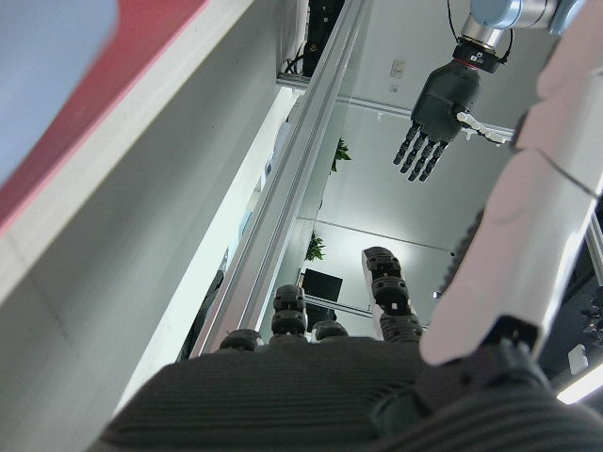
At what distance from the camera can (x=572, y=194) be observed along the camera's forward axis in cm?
7.2

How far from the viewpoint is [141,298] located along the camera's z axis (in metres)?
0.596

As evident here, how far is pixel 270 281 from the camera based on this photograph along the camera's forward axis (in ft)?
1.235

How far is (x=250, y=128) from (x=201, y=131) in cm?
29.0

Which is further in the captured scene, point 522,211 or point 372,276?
point 372,276

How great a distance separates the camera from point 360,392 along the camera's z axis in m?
0.082

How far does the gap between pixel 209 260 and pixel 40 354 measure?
1.586 ft

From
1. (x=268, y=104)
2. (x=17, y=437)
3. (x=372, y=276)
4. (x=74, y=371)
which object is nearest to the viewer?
(x=372, y=276)

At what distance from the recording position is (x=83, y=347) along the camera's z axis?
18.69 inches

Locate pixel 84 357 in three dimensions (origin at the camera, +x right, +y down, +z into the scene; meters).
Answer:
(-0.241, 0.142, 0.482)

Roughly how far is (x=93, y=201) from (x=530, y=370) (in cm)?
43.8

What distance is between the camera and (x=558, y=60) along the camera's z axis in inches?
3.16

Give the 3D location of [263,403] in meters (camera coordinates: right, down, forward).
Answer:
(-0.007, 0.032, 0.079)

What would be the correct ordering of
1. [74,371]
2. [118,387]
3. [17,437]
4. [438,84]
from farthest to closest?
[438,84] > [118,387] > [74,371] > [17,437]

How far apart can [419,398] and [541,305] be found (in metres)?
0.027

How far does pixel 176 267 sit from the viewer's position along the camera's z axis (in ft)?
2.303

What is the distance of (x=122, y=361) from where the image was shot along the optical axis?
585mm

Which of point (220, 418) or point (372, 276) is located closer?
point (220, 418)

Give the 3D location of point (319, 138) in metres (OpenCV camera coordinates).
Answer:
(0.021, -0.110, 0.533)

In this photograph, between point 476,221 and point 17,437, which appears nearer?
point 476,221

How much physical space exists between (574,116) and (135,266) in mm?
549

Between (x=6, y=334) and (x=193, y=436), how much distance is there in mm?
358

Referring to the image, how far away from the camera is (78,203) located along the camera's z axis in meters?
0.407
